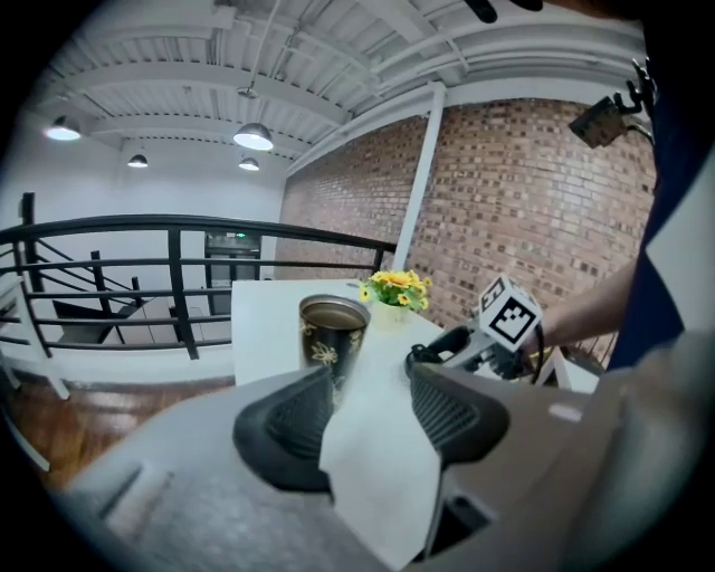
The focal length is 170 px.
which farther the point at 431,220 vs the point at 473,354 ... The point at 431,220.
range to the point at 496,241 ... 84.9 centimetres.
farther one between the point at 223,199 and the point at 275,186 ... The point at 275,186.
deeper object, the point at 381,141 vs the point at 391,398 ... The point at 381,141.
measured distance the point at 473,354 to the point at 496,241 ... 99.5 centimetres.
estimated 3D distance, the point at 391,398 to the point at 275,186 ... 556.3 centimetres.
